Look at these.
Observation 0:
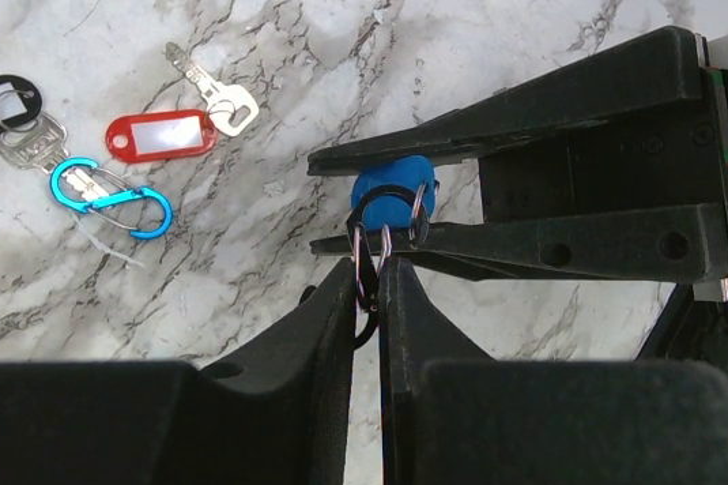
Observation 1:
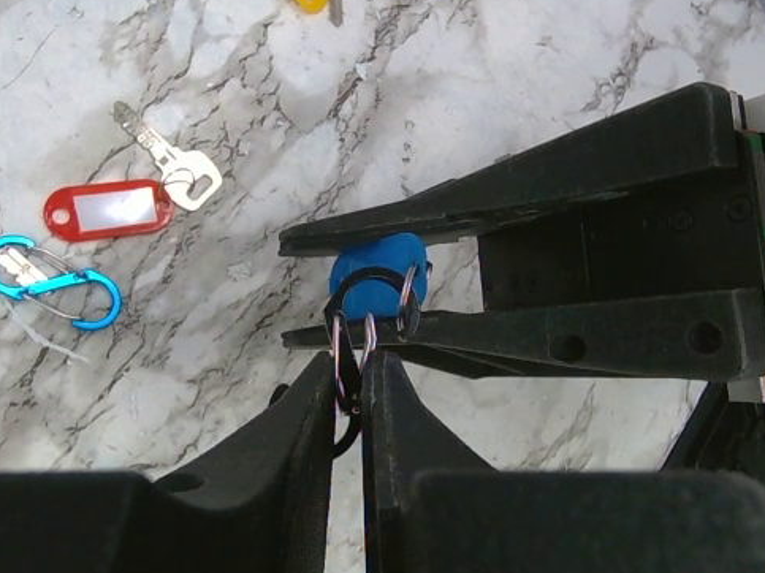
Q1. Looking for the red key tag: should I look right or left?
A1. left

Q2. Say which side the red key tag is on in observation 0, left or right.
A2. left

